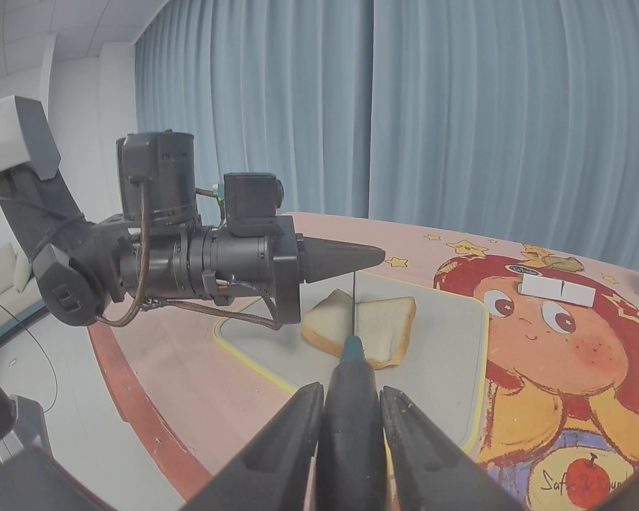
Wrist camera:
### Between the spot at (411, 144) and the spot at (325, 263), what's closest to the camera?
the spot at (325, 263)

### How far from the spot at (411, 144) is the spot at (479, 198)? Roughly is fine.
It comes to 36 cm.

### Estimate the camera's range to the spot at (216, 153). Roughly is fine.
156 cm, roughly.

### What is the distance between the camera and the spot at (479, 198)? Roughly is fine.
Around 79 cm.

